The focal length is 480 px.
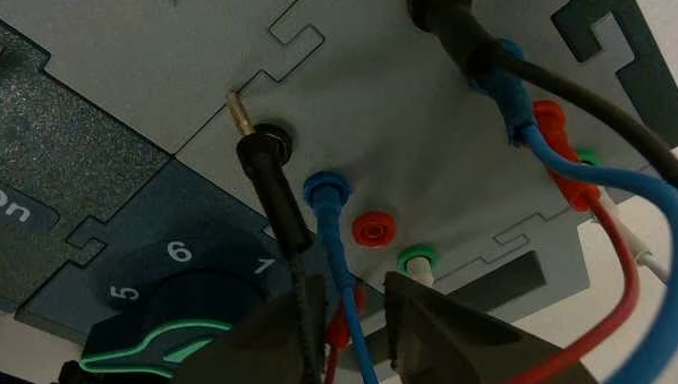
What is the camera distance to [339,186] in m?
0.139

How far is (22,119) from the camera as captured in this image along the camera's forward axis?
12.2cm

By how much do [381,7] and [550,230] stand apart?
0.096 m

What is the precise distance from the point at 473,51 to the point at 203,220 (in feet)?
0.324

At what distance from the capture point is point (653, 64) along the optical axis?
12.1cm

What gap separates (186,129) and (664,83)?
124mm

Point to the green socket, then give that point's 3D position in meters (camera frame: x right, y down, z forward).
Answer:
[407, 256], at (0.023, 0.022, 0.162)

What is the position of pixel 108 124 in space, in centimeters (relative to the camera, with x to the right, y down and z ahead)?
(-6.0, -1.8, 12.4)

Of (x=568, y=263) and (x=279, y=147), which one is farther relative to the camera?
(x=568, y=263)

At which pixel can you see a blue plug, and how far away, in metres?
[325, 189], 0.139 metres

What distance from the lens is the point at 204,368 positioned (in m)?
0.077

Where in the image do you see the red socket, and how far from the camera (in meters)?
(374, 229), 0.155 meters

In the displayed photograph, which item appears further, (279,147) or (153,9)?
(279,147)

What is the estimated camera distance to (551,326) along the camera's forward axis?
1.214 ft

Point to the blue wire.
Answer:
(366, 377)

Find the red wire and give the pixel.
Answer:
(577, 343)

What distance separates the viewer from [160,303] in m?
0.160

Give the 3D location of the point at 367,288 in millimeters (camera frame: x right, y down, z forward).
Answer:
(11, 36, 177)

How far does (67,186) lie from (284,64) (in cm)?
7.5

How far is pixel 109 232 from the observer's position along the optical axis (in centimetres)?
15.1

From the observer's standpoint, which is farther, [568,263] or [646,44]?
[568,263]

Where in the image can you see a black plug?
(265, 167)

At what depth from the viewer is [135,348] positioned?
6.21 inches
